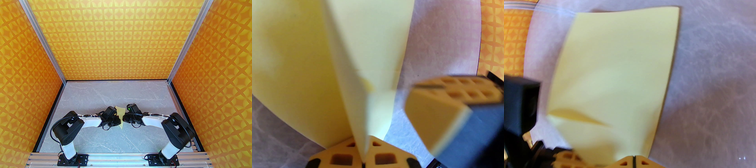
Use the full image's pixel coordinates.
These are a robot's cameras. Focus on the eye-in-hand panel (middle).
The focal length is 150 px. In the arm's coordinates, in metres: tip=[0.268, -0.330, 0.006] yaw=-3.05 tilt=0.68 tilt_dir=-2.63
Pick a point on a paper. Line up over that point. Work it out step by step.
Paper: pixel (283, 44)
Where the gripper would land: (351, 134)
Offset right in the picture ≈ -0.036 m
Offset up in the picture ≈ 0.061 m
Picture right, in the arm's axes = (cos(yaw), sin(yaw)) = (cos(-3.05), sin(-3.05)) = (-0.996, -0.091)
Picture up, in the arm's axes = (-sin(yaw), cos(yaw)) = (0.091, -0.996)
Move = offset right * picture right + offset up * picture up = -0.036 * (-0.996, -0.091) + 0.061 * (0.091, -0.996) = (0.041, -0.057) m
Target = tip + move = (0.268, -0.330) + (0.041, -0.057) = (0.309, -0.387) m
Length of the move = sqrt(0.041^2 + (-0.057)^2) = 0.070 m
Already lined up (within 0.02 m)? 0.070 >= 0.02, so no
